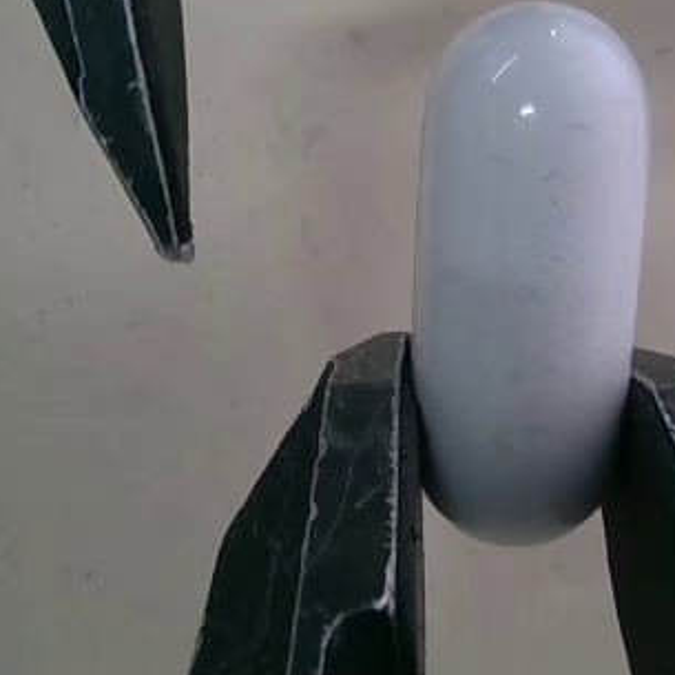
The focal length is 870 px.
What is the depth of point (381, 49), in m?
0.168
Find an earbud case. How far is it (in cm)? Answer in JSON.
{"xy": [532, 229], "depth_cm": 7.4}
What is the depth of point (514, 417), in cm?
7.7
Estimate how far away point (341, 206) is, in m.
0.159
